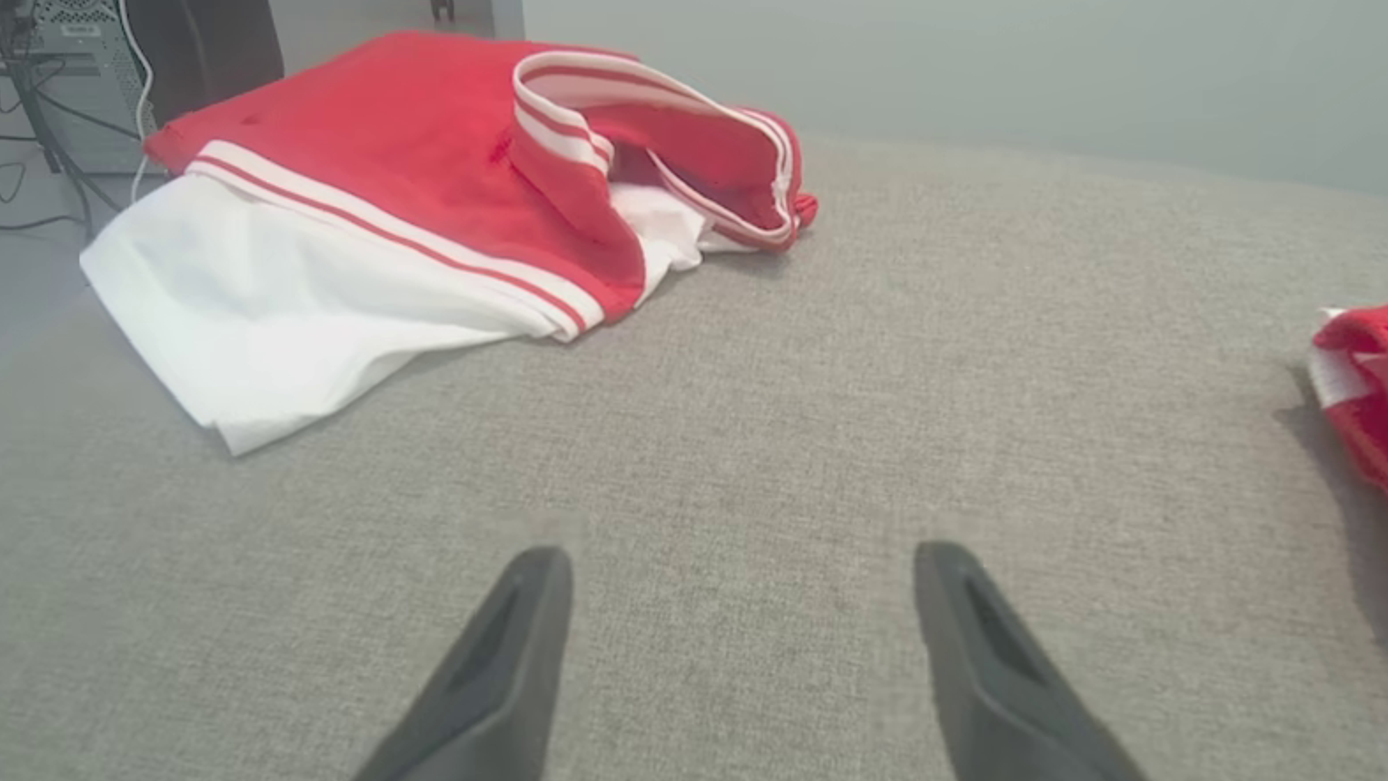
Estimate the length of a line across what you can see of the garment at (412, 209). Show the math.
True size: about 20.8 cm
Endpoints: (112, 313), (717, 104)
Apparent size = sqrt((717 - 112)^2 + (313 - 104)^2) = 640 px
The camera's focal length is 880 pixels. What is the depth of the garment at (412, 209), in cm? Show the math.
Distance from the camera = focal length * true size / apparent size = 880 * 20.8 / 640 = 28.6 cm
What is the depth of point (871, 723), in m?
0.19
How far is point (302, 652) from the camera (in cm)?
19.9
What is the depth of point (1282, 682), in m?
0.20
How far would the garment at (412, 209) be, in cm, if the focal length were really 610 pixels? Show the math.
Distance from the camera = focal length * true size / apparent size = 610 * 20.8 / 640 = 19.8 cm
